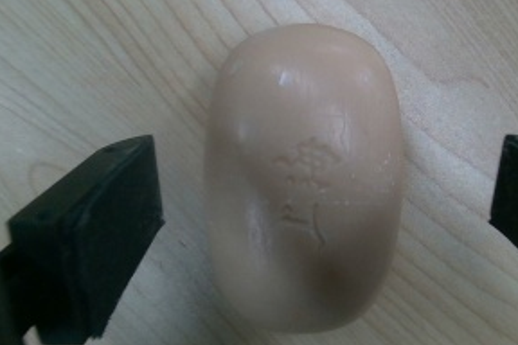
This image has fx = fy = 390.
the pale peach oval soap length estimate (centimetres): 9
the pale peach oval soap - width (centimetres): 5
